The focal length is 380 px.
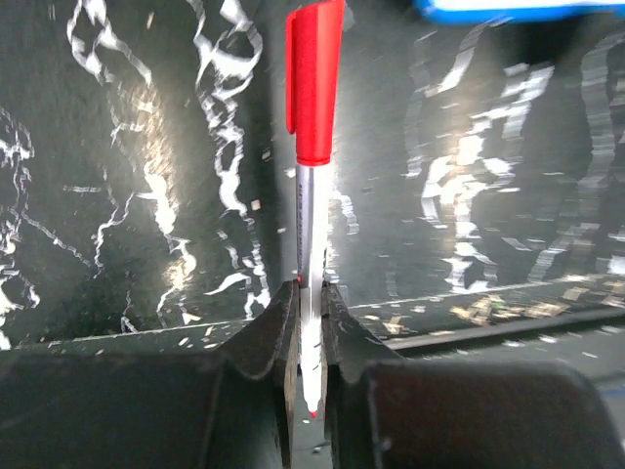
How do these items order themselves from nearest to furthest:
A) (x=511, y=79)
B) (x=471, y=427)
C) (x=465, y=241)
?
(x=471, y=427) < (x=511, y=79) < (x=465, y=241)

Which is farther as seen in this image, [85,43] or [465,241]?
[465,241]

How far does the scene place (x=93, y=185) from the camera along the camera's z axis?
0.172 m

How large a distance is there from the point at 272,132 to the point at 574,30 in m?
0.155

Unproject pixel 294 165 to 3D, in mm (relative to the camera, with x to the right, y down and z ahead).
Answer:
(-9, -35, 185)

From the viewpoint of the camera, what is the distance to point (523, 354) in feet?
0.849

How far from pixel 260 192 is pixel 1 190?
0.114 meters

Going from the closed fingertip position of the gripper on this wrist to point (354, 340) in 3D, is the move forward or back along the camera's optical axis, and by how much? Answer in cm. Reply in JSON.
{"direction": "back", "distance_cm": 5.8}

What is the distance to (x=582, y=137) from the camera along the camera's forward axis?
0.675 feet

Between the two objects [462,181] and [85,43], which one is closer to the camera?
[85,43]

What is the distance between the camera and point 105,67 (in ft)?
0.510

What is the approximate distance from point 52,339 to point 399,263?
191 mm

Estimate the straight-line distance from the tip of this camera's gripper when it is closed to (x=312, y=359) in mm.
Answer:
30

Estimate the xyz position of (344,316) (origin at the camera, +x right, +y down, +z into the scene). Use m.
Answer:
(0.009, 0.022, 0.110)

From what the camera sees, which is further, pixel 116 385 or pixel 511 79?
pixel 511 79

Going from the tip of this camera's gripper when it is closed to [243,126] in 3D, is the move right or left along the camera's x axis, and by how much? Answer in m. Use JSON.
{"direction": "left", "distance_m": 0.030}

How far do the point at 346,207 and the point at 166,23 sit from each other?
114mm

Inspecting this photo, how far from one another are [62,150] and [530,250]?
0.254m

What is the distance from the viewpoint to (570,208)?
22.2cm

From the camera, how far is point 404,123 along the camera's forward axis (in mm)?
186

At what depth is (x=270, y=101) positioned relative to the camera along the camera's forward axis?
0.563ft

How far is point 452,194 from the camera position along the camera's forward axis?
205 mm

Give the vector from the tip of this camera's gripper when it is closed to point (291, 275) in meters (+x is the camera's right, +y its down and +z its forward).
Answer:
(-0.010, 0.001, 0.058)

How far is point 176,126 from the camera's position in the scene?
6.64 inches

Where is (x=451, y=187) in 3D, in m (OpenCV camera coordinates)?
(0.074, -0.027, 0.203)

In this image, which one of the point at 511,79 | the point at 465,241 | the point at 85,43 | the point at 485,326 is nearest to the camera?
the point at 85,43

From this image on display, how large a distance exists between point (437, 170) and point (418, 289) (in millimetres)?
71
